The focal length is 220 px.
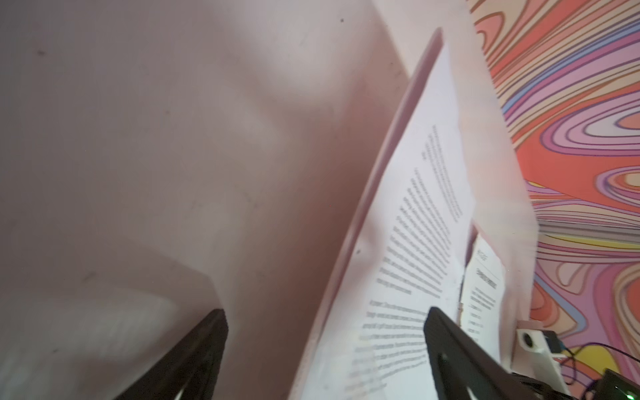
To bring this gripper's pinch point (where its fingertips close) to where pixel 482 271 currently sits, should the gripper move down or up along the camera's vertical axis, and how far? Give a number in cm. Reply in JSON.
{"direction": "down", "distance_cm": 5.1}

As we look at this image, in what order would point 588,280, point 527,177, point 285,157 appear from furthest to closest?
point 588,280 > point 527,177 > point 285,157

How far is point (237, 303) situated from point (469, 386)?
9.4 cm

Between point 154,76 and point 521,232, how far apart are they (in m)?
0.72

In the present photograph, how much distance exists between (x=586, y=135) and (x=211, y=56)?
64.0cm

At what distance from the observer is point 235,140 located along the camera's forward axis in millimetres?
103

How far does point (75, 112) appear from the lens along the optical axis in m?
0.07

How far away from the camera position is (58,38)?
0.07 meters

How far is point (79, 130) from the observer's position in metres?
0.07

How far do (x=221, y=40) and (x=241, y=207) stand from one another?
69 millimetres

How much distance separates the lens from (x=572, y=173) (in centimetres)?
51.8

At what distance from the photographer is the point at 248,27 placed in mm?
103

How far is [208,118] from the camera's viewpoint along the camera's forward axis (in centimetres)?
9.6

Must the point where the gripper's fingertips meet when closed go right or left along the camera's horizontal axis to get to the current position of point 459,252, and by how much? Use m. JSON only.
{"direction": "right", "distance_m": 0.156}

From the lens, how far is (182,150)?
0.09m

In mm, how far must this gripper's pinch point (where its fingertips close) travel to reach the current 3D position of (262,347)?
44

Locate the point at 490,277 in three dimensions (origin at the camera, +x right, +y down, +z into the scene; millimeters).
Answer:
(271, 122, 362)

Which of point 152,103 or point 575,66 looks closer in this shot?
point 152,103

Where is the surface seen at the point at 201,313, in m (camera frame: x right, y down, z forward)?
(-0.053, 0.047, 0.098)

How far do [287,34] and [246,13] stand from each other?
2.1 centimetres

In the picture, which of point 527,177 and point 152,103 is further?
point 527,177

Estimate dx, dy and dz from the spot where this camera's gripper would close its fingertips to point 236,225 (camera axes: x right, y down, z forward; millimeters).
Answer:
(-40, -38, 12)

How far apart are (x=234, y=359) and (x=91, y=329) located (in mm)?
57

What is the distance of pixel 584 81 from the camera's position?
344mm

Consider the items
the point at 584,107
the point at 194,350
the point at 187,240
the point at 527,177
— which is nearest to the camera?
the point at 194,350

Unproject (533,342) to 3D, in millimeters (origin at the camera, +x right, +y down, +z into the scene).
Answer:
(369, 238, 391)

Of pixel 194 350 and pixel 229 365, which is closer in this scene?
pixel 194 350
